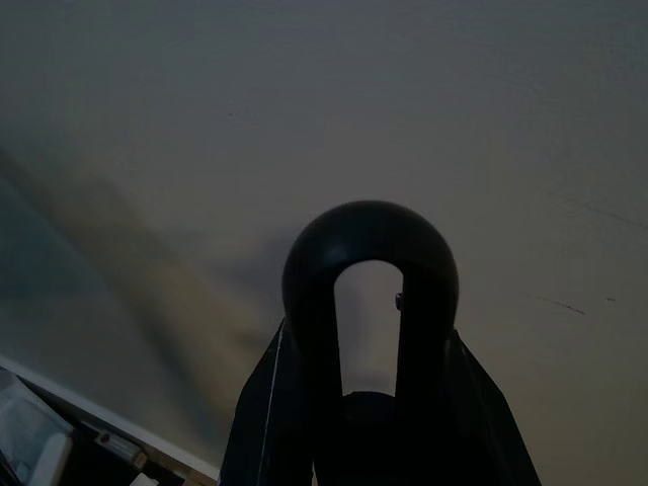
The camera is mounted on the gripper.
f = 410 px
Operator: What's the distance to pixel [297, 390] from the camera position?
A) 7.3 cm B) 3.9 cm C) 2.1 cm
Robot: A
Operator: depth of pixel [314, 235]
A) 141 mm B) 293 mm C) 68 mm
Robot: C
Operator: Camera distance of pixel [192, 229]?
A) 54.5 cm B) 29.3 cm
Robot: B
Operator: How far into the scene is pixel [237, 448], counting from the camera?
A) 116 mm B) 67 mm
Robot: B
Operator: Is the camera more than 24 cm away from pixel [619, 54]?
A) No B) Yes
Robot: A
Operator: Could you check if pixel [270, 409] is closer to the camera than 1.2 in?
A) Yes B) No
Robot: B
